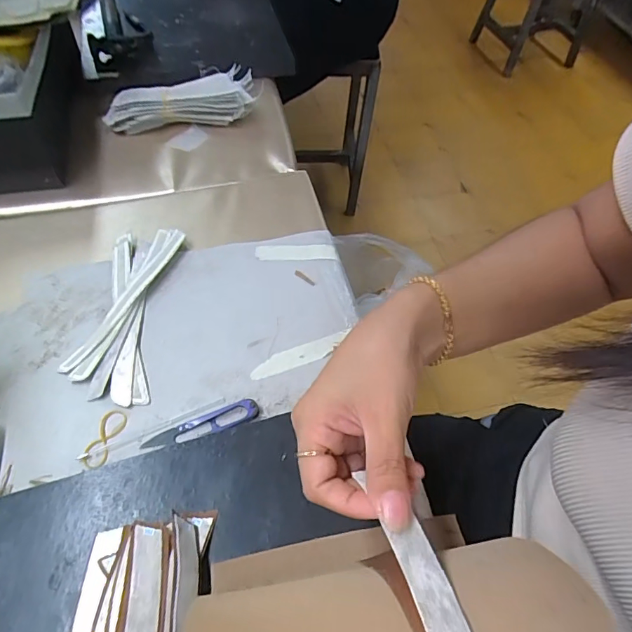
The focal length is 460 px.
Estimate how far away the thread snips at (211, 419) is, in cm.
38.7
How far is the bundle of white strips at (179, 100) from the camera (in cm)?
61.4
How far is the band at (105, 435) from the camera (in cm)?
38.8
